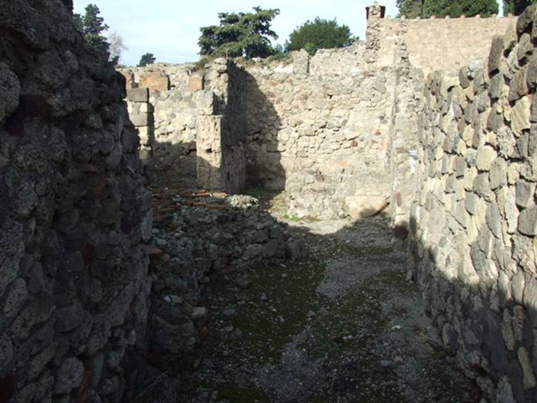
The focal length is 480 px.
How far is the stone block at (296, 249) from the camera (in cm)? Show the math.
Edges: (296, 239), (296, 260)
Physical size ~ 27.9 cm
Apparent size = 260 - 239 = 21 px
Distance = focal length * physical size / apparent size = 480 * 27.9 / 21 = 637.7 cm
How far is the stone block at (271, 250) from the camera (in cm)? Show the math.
Edges: (274, 239), (267, 258)
Physical size ~ 25.5 cm
Apparent size = sqrt((274 - 267)**2 + (258 - 239)**2) = 20 px
Distance = focal length * physical size / apparent size = 480 * 25.5 / 20 = 612.0 cm
